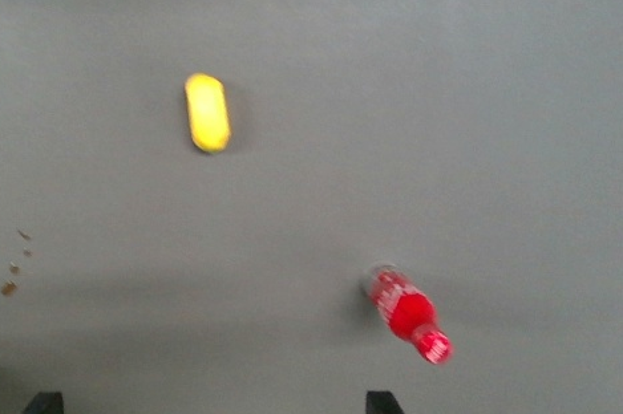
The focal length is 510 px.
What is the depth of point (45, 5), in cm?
56.0
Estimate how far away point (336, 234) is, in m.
0.619
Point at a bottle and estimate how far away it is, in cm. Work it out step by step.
Position in the image: (404, 305)
Edge pixels: (392, 331), (426, 297)
Apparent span = sqrt((426 - 392)**2 + (331 - 297)**2) = 48 px
Actual span ~ 4.8 cm
Depth = focal length * actual span / apparent span = 510 * 4.8 / 48 = 51.0 cm
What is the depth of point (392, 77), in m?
0.579
